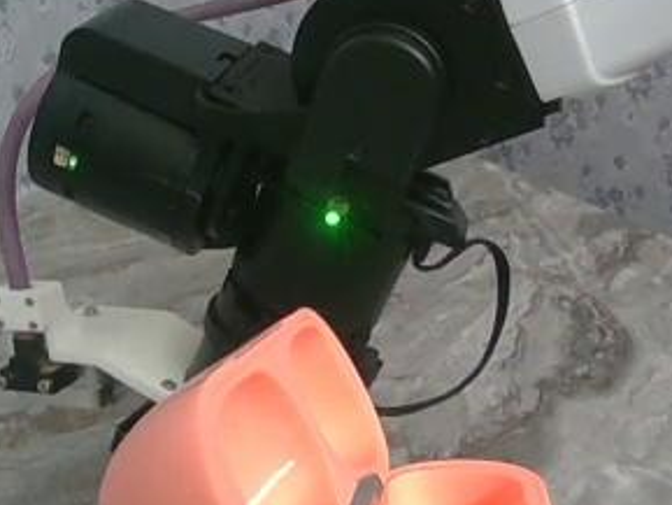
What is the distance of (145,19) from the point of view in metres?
0.312

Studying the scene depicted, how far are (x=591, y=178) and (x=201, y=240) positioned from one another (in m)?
0.577

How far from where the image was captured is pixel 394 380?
0.531 metres

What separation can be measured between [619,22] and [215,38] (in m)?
0.138

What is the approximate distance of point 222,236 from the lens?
0.316 metres

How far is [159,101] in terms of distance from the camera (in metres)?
0.299

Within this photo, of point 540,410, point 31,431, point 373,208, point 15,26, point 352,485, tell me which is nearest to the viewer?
point 352,485

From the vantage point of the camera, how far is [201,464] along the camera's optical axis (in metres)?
0.061

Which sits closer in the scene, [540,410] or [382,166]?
[382,166]

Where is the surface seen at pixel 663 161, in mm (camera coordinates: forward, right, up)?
(765, 280, 78)

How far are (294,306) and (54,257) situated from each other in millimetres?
353

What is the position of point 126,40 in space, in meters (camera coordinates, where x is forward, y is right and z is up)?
(0.297, -0.063, 0.064)

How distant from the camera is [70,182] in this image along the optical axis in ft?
1.019

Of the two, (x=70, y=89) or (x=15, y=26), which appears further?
(x=15, y=26)

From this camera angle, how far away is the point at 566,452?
487 mm

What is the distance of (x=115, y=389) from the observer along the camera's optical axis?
366 millimetres

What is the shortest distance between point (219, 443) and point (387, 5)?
8.10 inches

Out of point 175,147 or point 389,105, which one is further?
point 175,147

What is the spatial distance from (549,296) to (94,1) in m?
0.394

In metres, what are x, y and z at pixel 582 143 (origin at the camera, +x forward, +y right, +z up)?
(0.808, 0.220, 0.097)

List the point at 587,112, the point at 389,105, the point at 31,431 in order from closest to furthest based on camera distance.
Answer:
the point at 389,105
the point at 31,431
the point at 587,112

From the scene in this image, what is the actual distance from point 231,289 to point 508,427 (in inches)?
9.32

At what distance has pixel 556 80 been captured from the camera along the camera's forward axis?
0.251 m
